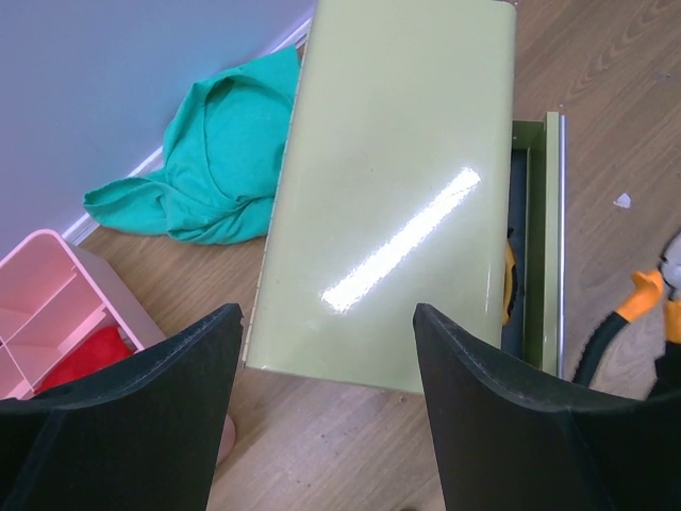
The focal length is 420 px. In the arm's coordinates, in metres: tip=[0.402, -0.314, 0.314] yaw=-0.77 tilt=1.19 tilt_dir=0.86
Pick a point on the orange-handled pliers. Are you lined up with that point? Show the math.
Orange-handled pliers: pixel (649, 292)
Spot straight below the gripper: (358, 343)
Error right in the image: about 0.179 m
Error up in the image: about 0.031 m
Image right, in the arm's axes = (cos(yaw), sin(yaw)) = (cos(-0.77), sin(-0.77)) = (0.718, -0.696)
Image up, in the arm's axes = (-sin(yaw), cos(yaw)) = (0.696, 0.718)
Move = error right * image right + error up * image up = 0.179 * (0.718, -0.696) + 0.031 * (0.696, 0.718) = (0.150, -0.102) m
Target = tip + move = (0.402, -0.314) + (0.150, -0.102) = (0.552, -0.416) m
Distance to move = sqrt(0.150^2 + (-0.102)^2) = 0.181 m
Lined up (within 0.02 m)? 0.181 >= 0.02, so no
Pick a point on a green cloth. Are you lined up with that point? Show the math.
Green cloth: pixel (211, 196)
Spot straight below the gripper: (358, 343)
Error right in the image: about -0.173 m
Error up in the image: about 0.177 m
Image right, in the arm's axes = (cos(yaw), sin(yaw)) = (cos(-0.77), sin(-0.77)) = (0.718, -0.696)
Image up, in the arm's axes = (-sin(yaw), cos(yaw)) = (0.696, 0.718)
Move = error right * image right + error up * image up = -0.173 * (0.718, -0.696) + 0.177 * (0.696, 0.718) = (-0.001, 0.247) m
Target = tip + move = (0.402, -0.314) + (-0.001, 0.247) = (0.401, -0.067) m
Distance to move = sqrt((-0.001)^2 + 0.247^2) = 0.247 m
Lined up (within 0.02 m)? 0.247 >= 0.02, so no
